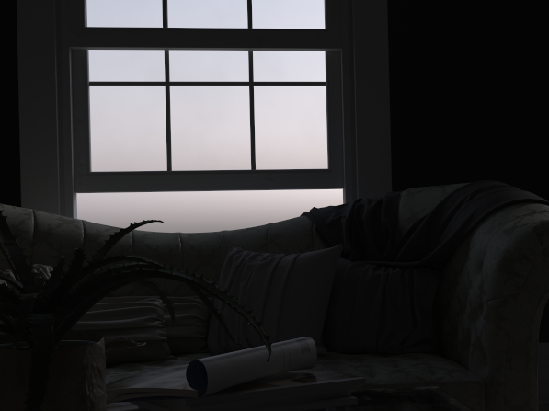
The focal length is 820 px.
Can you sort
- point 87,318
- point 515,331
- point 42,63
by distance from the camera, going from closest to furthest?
point 515,331
point 87,318
point 42,63

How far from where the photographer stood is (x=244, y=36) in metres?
4.23

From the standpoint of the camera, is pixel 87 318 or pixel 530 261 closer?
pixel 530 261

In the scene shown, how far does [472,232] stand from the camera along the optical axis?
307cm

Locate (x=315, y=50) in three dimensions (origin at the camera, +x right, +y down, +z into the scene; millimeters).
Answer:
(218, -805, 4271)

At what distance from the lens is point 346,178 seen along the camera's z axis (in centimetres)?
421

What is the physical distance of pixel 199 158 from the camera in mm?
4265

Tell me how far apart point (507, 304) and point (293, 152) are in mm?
1878

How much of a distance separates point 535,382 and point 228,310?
125cm

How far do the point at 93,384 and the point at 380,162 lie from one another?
333cm

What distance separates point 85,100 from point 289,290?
168 centimetres

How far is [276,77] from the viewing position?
14.1 feet

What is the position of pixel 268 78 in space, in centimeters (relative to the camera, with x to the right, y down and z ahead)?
(-3, -66, 430)

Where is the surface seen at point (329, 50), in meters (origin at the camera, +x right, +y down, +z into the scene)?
(0.29, -0.81, 4.27)

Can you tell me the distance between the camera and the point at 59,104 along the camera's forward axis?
4.19 meters

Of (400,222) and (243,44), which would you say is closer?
(400,222)

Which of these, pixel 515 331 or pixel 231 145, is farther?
pixel 231 145

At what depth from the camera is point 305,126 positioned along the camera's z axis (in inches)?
169

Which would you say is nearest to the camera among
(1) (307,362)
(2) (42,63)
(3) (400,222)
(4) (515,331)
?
(1) (307,362)

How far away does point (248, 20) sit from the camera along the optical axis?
425 cm

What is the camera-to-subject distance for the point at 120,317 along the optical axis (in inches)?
124

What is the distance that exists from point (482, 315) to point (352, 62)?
1.87 meters

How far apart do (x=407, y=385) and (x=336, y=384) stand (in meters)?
1.36
